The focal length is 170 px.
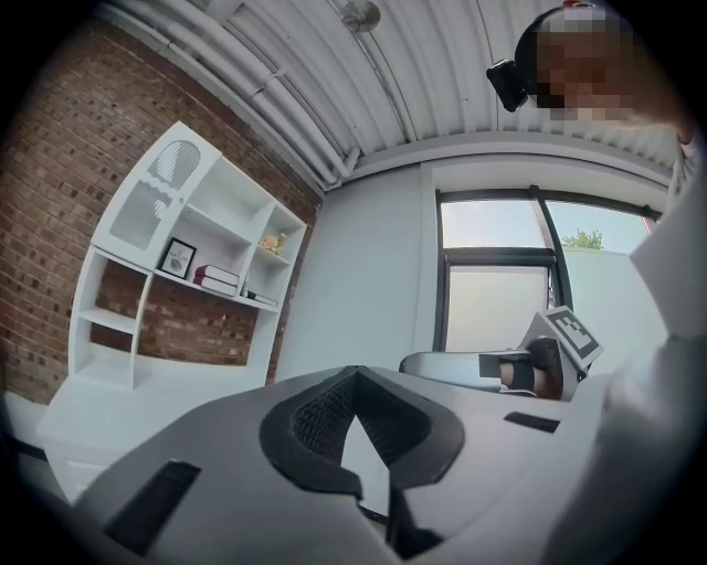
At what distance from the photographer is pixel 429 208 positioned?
1.096m

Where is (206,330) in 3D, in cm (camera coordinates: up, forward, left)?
(-29.9, 81.6, 90.9)

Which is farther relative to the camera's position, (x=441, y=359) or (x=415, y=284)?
(x=415, y=284)

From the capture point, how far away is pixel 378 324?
1.005 m

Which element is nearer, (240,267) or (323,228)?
(240,267)

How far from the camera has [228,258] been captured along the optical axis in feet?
2.911

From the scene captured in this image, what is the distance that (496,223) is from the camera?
1.113m

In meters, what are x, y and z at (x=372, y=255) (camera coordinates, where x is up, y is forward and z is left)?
(0.197, 1.200, -0.145)

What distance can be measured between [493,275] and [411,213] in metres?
0.778

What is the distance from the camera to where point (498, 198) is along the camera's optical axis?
1.134 m

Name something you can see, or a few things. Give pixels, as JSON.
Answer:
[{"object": "desk", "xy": [123, 392]}]

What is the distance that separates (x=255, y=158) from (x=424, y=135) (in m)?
1.484

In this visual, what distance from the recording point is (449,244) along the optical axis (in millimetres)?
1261

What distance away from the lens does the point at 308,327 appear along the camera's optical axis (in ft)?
4.097

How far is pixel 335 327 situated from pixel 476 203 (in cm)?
164.8

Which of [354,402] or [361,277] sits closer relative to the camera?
[354,402]

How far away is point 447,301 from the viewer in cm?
105.6

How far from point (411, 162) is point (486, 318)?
143.0 centimetres
